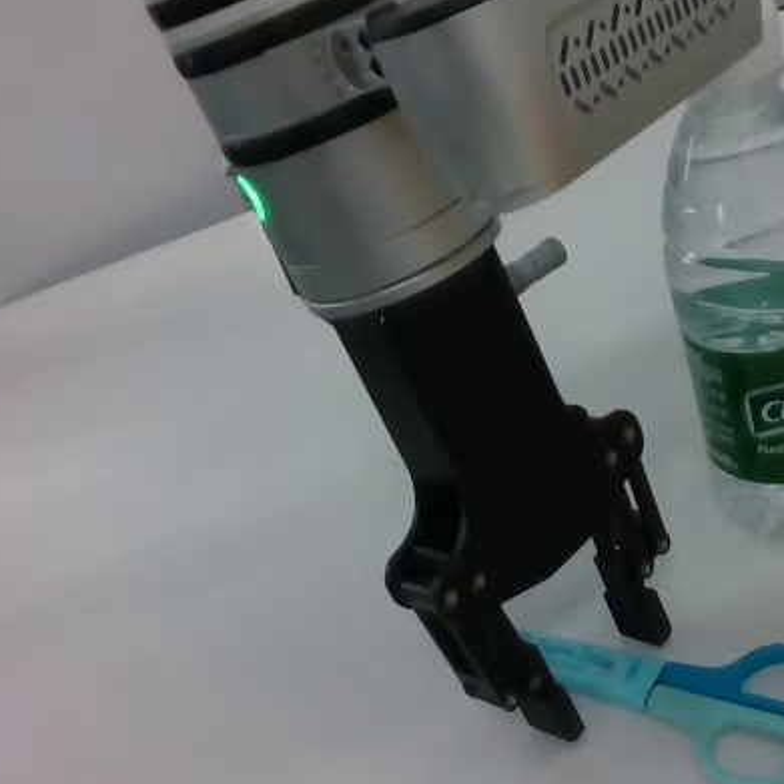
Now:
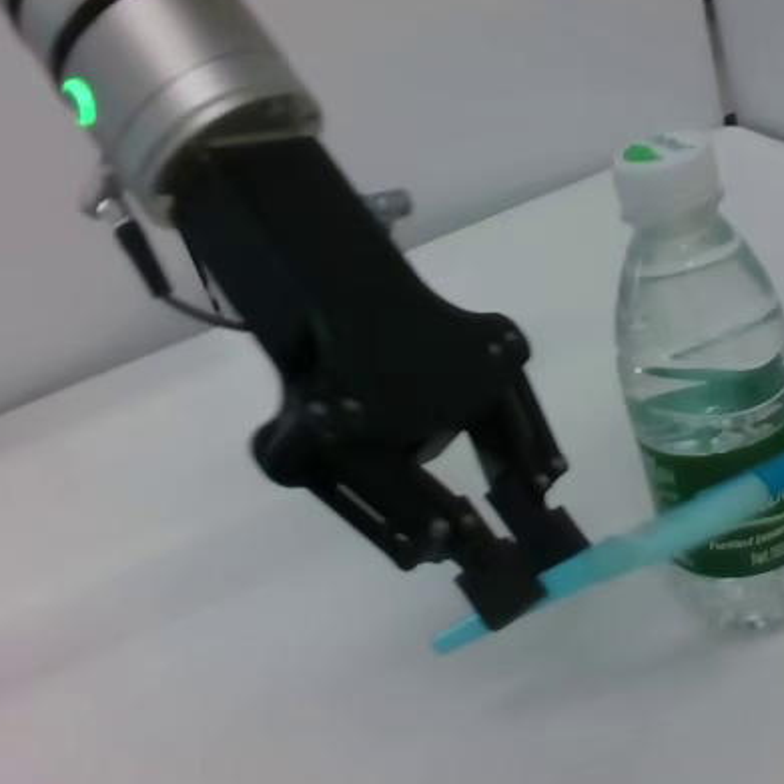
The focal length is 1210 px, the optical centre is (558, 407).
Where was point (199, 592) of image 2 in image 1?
[225, 486]
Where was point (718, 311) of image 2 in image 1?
[776, 197]
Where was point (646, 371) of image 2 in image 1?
[695, 261]
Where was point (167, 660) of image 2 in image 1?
[192, 554]
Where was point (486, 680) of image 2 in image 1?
hidden
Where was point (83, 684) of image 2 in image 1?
[107, 576]
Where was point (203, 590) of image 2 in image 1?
[229, 484]
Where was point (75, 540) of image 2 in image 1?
[100, 430]
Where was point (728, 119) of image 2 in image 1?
[782, 7]
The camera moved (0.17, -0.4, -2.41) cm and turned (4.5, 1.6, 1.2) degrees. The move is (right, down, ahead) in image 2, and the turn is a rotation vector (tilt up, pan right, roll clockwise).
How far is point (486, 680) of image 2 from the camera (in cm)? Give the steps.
Same point in image 1: hidden, so can't triangulate
Estimated depth ≈ 45.6 cm
